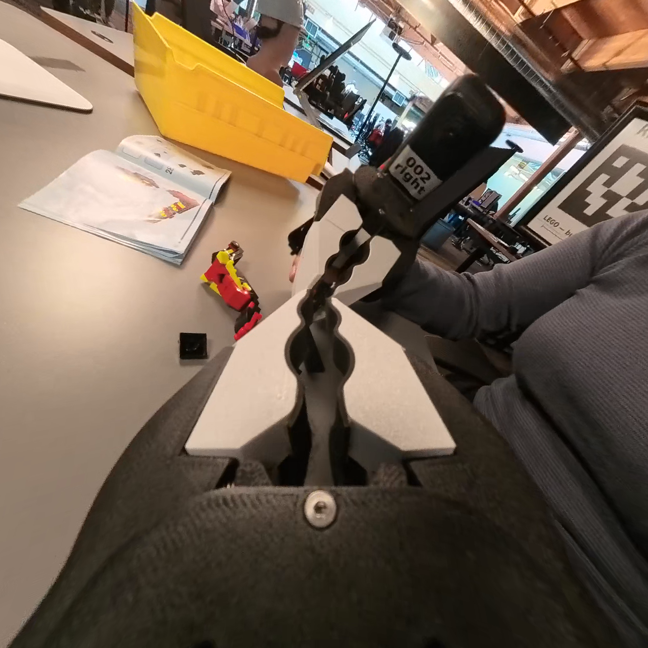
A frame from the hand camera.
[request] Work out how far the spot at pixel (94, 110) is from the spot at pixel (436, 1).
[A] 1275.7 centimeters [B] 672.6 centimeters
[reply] [B] 672.6 centimeters
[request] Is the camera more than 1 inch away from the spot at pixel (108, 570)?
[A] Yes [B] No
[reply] [A] Yes
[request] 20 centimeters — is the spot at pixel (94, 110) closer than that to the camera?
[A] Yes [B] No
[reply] [B] No
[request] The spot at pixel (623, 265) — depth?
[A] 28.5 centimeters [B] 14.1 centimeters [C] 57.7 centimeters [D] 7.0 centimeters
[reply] [A] 28.5 centimeters
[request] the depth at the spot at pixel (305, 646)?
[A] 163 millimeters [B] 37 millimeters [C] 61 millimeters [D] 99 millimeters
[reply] [B] 37 millimeters
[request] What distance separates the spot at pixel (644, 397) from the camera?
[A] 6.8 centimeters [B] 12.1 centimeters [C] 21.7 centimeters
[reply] [C] 21.7 centimeters
